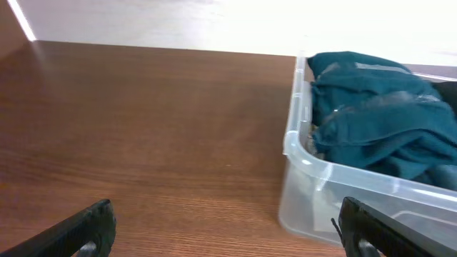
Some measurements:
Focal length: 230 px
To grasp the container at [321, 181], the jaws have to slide right.
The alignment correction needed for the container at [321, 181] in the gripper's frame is 68 millimetres to the right and 37 millimetres down.
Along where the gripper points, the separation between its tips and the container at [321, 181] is 65 millimetres.
